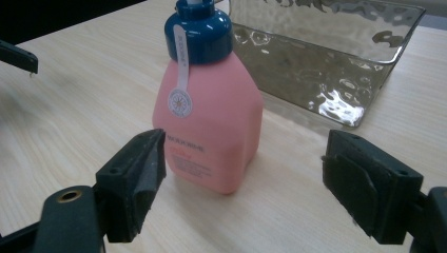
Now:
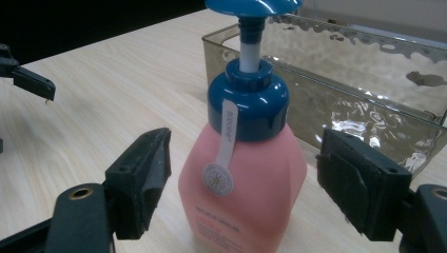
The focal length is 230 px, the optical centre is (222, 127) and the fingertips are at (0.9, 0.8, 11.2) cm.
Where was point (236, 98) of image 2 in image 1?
[186, 26]
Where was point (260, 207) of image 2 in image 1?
[217, 121]
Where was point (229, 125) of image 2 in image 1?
[181, 50]
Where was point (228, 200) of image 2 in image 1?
[190, 119]
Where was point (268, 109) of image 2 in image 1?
[213, 34]
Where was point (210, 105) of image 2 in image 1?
[168, 38]
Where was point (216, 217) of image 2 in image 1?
[184, 142]
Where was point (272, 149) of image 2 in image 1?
[222, 71]
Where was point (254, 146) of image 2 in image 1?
[205, 67]
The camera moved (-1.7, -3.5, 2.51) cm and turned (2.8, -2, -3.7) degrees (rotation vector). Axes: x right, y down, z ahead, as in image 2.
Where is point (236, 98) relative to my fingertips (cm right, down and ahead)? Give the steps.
Match in image 1: (186, 26)
Lens distortion: small
With the camera's turn undone = (186, 26) rotated by (-2.8, 2, 3.7) degrees = (201, 38)
Parallax in y = 38 - 98 = -60 px
Pixels from centre = 38 - 127 = -89 px
Depth = (focal length * move down - pixels from centre * move ahead) / parallax = (230 * (-3.5) - (-89) * 2.51) / (-60) = (-805 - (-223.39)) / (-60) = -581.61 / (-60) = 9.7 cm
Right of the camera = (x - centre x) * depth / focal length = (236 - 222) * 9.7 / 230 = 0.6 cm
Down from the camera = (y - centre y) * depth / focal length = (98 - 127) * 9.7 / 230 = -1.2 cm
Offset = (right, down, depth) - fingertips = (0.6, -1.2, 9.7) - (0.9, 0.8, 11.2) = (-0.3, -2.0, -1.5) cm
Between the fingers? no
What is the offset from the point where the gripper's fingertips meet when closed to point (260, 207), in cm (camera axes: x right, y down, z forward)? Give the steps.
Match in image 1: (217, 121)
Lens distortion: small
With the camera's turn undone = (217, 121) rotated by (-2.8, 2, 3.7) degrees = (225, 132)
Parallax in y = 132 - 207 = -75 px
Pixels from centre = 132 - 127 = 5 px
Depth = (focal length * move down - pixels from centre * move ahead) / parallax = (230 * (-3.5) - 5 * 2.51) / (-75) = (-805 - 12.55) / (-75) = -817.55 / (-75) = 10.9 cm
Right of the camera = (x - centre x) * depth / focal length = (260 - 222) * 10.9 / 230 = 1.8 cm
Down from the camera = (y - centre y) * depth / focal length = (207 - 127) * 10.9 / 230 = 3.8 cm
Offset = (right, down, depth) - fingertips = (1.8, 3.8, 10.9) - (0.9, 0.8, 11.2) = (0.9, 3.0, -0.3) cm
Between the fingers? no
